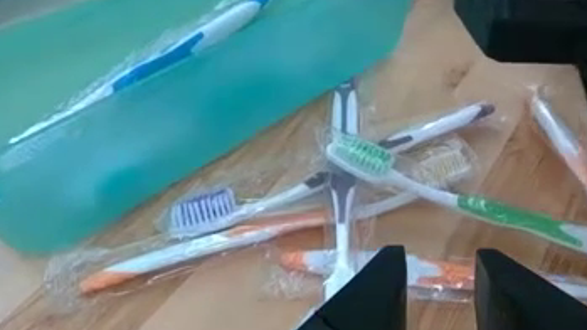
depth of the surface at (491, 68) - 34 cm.
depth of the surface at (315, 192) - 27 cm.
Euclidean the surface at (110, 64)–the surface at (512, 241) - 24 cm.
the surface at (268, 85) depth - 27 cm.
